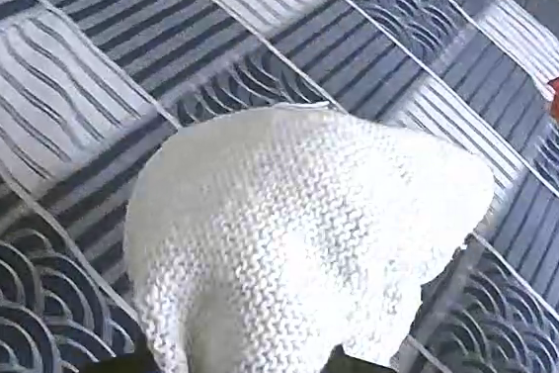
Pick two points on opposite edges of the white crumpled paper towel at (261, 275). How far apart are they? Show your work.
Physical span ~ 6.0 cm
Endpoints: (130, 193), (391, 357)
Apparent span = sqrt((391 - 130)**2 + (357 - 193)**2) = 308 px
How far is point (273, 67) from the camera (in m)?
0.295
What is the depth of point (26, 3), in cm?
26.2
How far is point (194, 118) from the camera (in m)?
0.263
